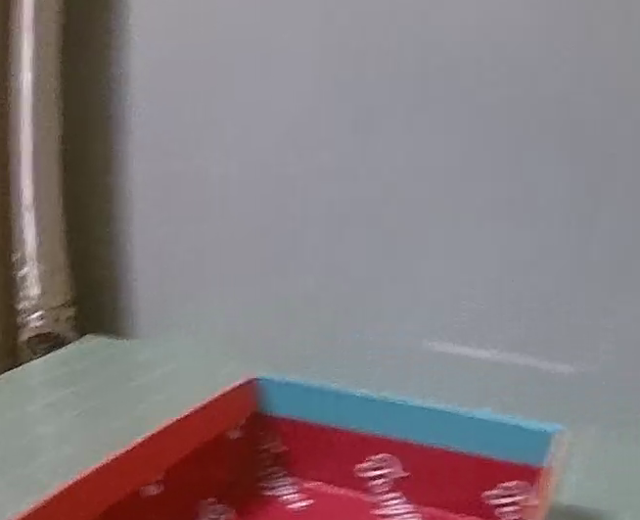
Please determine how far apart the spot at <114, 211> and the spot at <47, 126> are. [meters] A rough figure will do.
Between the spot at <114, 211> and the spot at <47, 126>, the distance is 0.11 m.
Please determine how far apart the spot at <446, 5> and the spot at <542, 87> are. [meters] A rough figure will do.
Between the spot at <446, 5> and the spot at <542, 87>, the distance is 0.10 m.
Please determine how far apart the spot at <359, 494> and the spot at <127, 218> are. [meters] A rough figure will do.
Between the spot at <359, 494> and the spot at <127, 218>, the distance is 0.44 m.
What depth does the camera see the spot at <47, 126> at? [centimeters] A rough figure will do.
The camera is separated from the spot at <47, 126> by 65 cm.
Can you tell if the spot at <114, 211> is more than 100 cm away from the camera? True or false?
false
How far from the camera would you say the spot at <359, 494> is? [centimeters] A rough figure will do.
In camera coordinates, the spot at <359, 494> has a depth of 36 cm.
